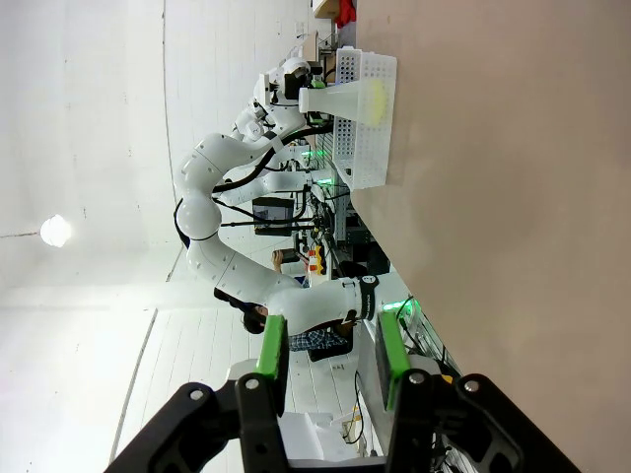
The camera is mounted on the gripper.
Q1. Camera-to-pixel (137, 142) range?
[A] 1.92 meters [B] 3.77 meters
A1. [B] 3.77 meters

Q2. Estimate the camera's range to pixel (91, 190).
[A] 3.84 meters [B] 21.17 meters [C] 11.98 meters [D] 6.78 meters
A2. [A] 3.84 meters

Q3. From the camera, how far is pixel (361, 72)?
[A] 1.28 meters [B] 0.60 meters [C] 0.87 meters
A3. [B] 0.60 meters

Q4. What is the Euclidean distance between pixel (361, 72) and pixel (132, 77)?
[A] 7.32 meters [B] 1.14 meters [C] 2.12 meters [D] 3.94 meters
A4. [D] 3.94 meters

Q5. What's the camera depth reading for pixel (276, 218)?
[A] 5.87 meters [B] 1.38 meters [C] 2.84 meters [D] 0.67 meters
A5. [C] 2.84 meters

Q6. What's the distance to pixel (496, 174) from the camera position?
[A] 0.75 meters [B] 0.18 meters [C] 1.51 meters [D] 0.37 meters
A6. [D] 0.37 meters

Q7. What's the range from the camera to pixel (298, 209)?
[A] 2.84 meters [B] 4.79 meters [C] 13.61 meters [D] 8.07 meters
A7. [A] 2.84 meters

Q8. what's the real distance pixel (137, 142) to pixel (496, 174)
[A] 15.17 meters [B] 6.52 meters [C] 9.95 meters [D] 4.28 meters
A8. [D] 4.28 meters

